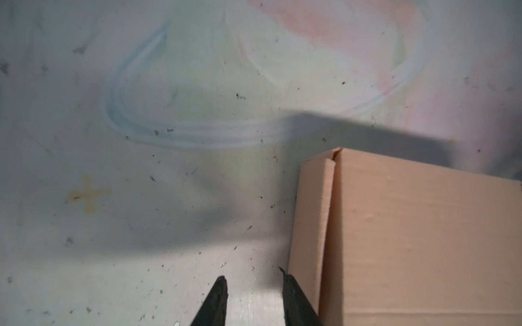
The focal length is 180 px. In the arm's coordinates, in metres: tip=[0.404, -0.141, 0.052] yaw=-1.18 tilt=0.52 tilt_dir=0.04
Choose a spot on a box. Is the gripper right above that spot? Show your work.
Box: pixel (406, 248)
Where the gripper would land: (240, 252)
Error right in the image ≈ 0.087 m
Error up in the image ≈ 0.014 m
Image right, in the arm's axes = (cos(yaw), sin(yaw)) = (cos(-1.18), sin(-1.18)) = (0.381, -0.925)
Image up, in the arm's axes = (-sin(yaw), cos(yaw)) = (0.925, 0.381)
Move = error right × image right + error up × image up = 0.087 × (0.381, -0.925) + 0.014 × (0.925, 0.381) = (0.046, -0.075) m
Goal = tip + move = (0.404, -0.141) + (0.046, -0.075) = (0.450, -0.216) m
Distance to move = √(0.046² + (-0.075)²) = 0.088 m
Lined up (within 0.02 m)? 0.088 ≥ 0.02, so no
